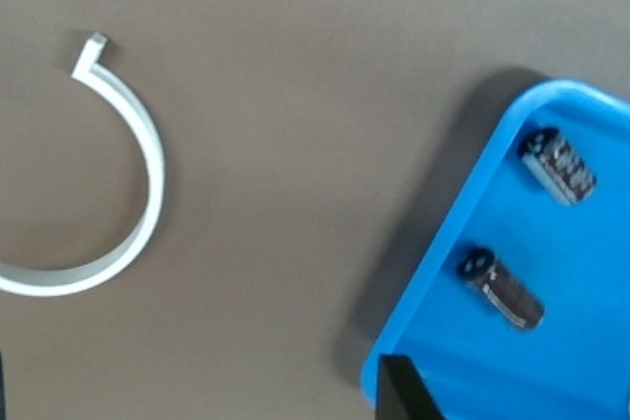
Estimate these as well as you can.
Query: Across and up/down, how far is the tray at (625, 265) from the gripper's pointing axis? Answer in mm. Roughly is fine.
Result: It's 299 mm to the right and 49 mm down in the gripper's frame.
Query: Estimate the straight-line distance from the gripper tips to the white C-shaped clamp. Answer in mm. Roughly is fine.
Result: Around 292 mm to the white C-shaped clamp.
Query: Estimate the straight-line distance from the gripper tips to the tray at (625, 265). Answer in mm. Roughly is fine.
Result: Around 420 mm to the tray.
